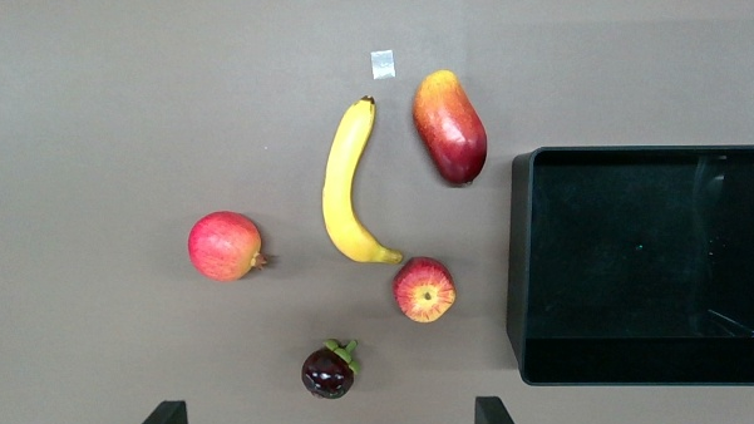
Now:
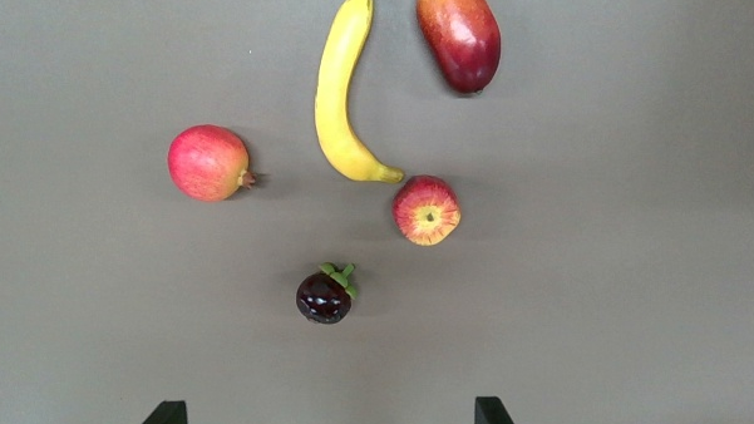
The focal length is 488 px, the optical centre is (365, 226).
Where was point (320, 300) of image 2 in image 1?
[324, 375]
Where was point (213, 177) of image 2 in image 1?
[229, 259]
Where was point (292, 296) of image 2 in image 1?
[298, 371]
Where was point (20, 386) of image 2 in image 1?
out of view
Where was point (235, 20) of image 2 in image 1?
[253, 121]
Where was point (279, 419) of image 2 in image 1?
out of view
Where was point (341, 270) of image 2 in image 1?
[345, 346]
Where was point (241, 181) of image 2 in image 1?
[254, 262]
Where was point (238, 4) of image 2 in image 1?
[257, 108]
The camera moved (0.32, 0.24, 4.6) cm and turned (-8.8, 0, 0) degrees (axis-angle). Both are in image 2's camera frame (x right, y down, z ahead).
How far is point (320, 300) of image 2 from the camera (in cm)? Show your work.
In image 1: (324, 375)
Lens distortion: small
Corrected for the turn = (324, 375) rotated by (8.8, 0, 0) degrees = (325, 296)
Parallax in x = 325 − 320 = 5 px, too small to triangulate
Depth by eye ≈ 52.7 cm
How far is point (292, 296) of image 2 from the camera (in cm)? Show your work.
In image 1: (298, 371)
Lens distortion: small
Corrected for the turn = (298, 371) rotated by (8.8, 0, 0) degrees = (300, 292)
Parallax in x = 300 − 292 = 8 px, too small to triangulate
Depth by eye ≈ 58.5 cm
